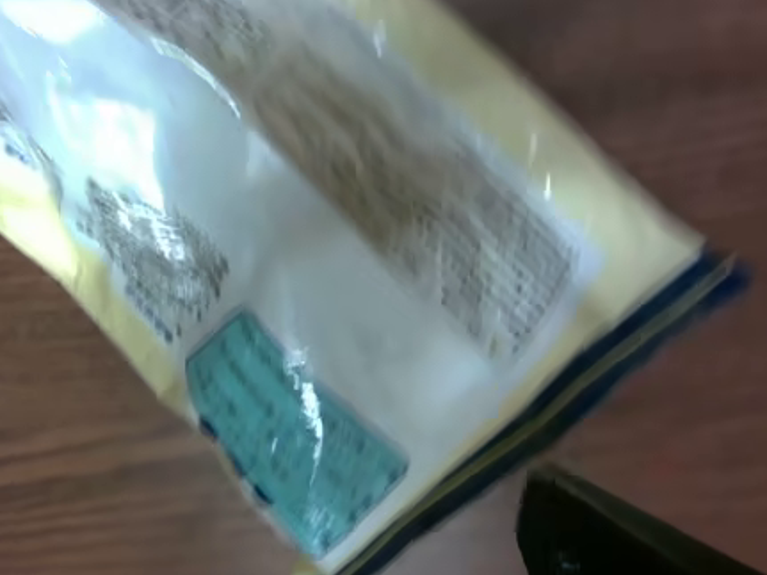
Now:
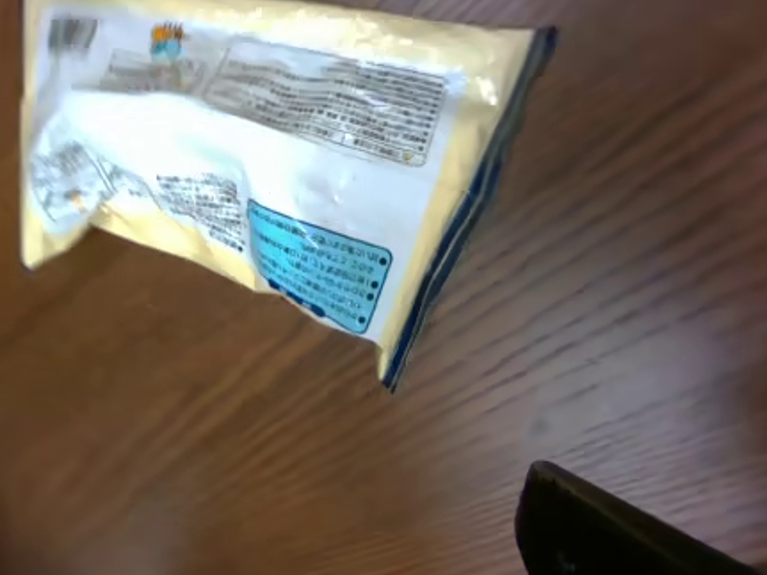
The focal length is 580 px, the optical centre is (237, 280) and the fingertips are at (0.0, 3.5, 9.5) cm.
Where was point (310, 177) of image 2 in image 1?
[360, 322]
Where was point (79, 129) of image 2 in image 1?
out of view
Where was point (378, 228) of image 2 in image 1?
[412, 433]
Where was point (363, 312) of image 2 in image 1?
[333, 534]
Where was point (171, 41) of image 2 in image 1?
out of view
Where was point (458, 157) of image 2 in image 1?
[543, 373]
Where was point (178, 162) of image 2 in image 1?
[145, 170]
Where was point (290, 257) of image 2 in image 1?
[267, 421]
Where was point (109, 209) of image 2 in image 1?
out of view
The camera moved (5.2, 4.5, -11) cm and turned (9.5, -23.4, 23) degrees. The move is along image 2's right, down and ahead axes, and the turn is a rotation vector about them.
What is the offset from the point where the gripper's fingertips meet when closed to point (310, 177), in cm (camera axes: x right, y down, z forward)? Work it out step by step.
Same point in image 1: (360, 322)
Lens distortion: small
Without the rotation = (360, 322) rotated by (-9.5, 23.4, -23) degrees = (679, 319)
Parallax in x = 679 - 310 = 369 px
Pixels from centre = 679 - 237 = 442 px
Depth = (focal length × move right - pixels from centre × move ahead) / parallax = (580 × 5.2 - 442 × (-11)) / 369 = (3016 - (-4862)) / 369 = 7878 / 369 = 21.3 cm
Right of the camera = (x - centre x) × depth / focal length = (310 - 237) × 21.3 / 580 = 2.7 cm
Down from the camera = (y - centre y) × depth / focal length = (177 - 280) × 21.3 / 580 = -3.8 cm
Offset = (right, down, depth) - fingertips = (2.7, -3.8, 21.3) - (0.0, 3.5, 9.5) = (2.7, -7.3, 11.8) cm
Between the fingers? no
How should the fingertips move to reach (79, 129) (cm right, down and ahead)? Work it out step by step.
Same point in image 1: out of view, so can't triangulate
Estimated depth ≈ 24.1 cm
Right of the camera = (x - centre x) × depth / focal length = (79 - 237) × 24.1 / 580 = -6.6 cm
Down from the camera = (y - centre y) × depth / focal length = (129 - 280) × 24.1 / 580 = -6.3 cm
Offset = (right, down, depth) - fingertips = (-6.6, -6.3, 24.1) - (0.0, 3.5, 9.5) = (-6.6, -9.8, 14.6) cm
Between the fingers? no
